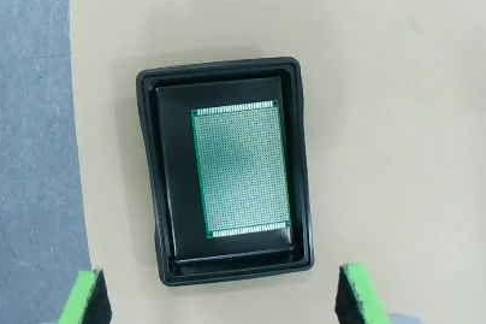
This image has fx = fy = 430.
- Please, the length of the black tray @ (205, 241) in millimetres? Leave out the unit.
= 189
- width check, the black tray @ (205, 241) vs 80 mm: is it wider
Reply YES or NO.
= YES.
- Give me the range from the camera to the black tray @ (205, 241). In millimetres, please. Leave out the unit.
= 397
